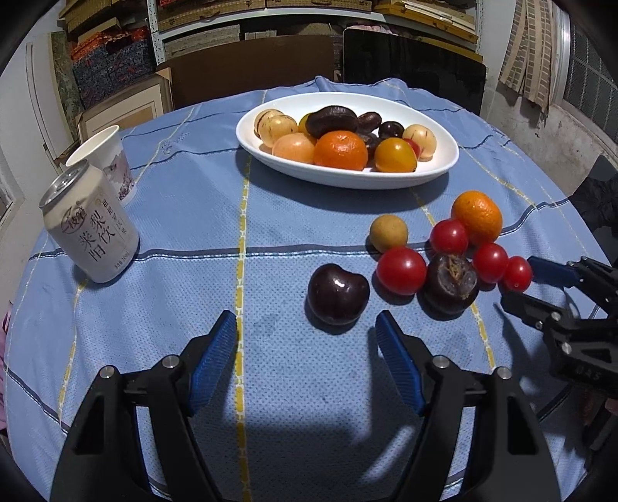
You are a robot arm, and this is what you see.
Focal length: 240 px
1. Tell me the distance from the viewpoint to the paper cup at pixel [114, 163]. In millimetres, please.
172
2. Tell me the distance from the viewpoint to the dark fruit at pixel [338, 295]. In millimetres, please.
117
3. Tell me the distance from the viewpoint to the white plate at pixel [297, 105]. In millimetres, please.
302
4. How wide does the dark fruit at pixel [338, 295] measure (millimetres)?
32
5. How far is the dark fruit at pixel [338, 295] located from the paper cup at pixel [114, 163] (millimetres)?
248
